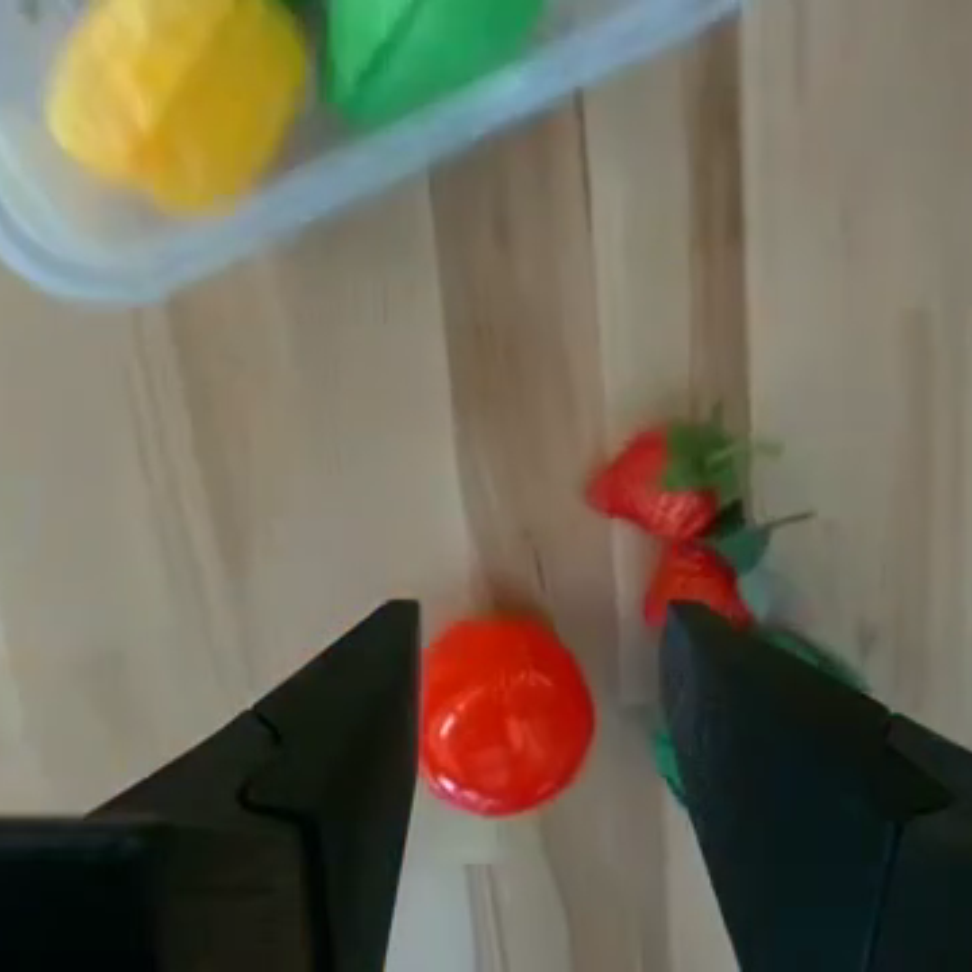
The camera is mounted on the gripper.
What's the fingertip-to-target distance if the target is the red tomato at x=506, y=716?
5.1 inches.
